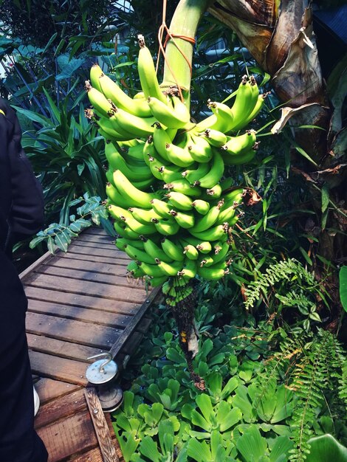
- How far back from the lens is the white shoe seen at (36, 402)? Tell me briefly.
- Roughly 1.92 meters.
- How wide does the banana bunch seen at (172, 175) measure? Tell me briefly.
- I'd put it at 0.43 meters.
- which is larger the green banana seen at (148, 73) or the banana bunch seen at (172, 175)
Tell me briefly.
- The banana bunch is bigger.
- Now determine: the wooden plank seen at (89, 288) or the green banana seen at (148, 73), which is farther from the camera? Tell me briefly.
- It would be the wooden plank.
